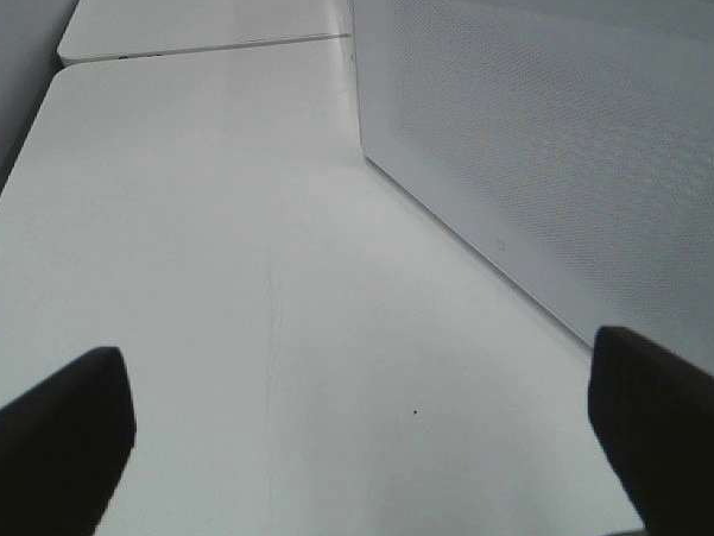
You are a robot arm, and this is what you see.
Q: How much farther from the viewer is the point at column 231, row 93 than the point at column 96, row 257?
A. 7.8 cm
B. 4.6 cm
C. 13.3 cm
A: C
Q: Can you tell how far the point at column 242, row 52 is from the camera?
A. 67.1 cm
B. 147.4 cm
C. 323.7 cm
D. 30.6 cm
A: A
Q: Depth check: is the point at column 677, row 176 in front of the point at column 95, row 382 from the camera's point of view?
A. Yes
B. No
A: B
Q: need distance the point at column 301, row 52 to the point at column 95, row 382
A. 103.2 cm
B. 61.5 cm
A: B
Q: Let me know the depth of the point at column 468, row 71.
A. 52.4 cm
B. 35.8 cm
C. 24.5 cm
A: B
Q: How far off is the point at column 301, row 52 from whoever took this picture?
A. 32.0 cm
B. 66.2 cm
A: B
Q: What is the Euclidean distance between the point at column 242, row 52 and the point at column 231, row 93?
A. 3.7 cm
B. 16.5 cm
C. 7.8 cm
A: C
